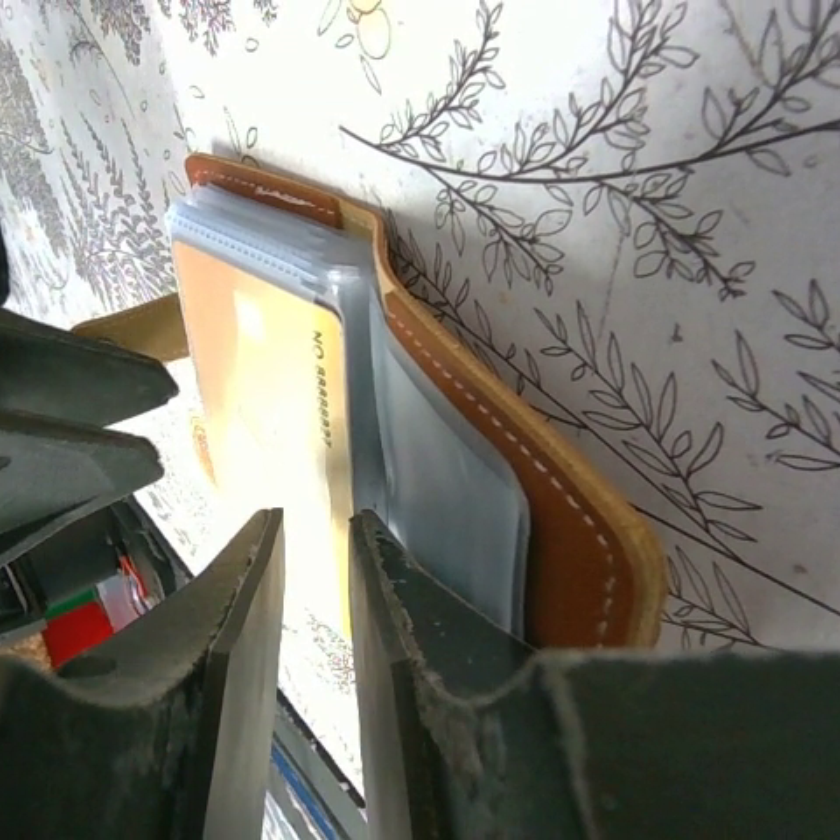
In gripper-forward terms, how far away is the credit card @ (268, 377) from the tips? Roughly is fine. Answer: 2 centimeters forward.
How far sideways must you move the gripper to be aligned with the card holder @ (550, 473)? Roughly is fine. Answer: Estimate: 3 centimeters right.
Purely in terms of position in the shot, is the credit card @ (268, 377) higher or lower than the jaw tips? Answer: In the shot, the credit card @ (268, 377) appears higher than the jaw tips.
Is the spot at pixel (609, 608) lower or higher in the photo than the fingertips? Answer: The spot at pixel (609, 608) is lower in the photo.
